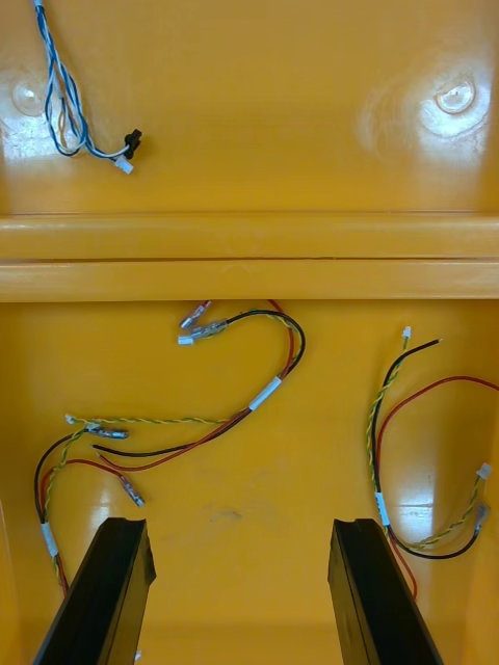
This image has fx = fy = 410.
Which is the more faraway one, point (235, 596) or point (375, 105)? Point (235, 596)
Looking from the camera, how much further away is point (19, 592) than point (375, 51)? 0.074 m
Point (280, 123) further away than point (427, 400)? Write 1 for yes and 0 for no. 0
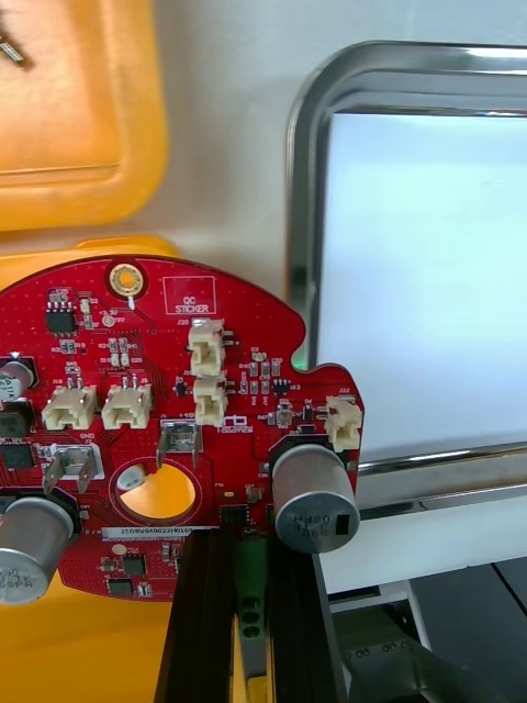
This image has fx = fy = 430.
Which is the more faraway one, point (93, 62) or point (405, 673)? Point (405, 673)
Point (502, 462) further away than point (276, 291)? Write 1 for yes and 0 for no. 1
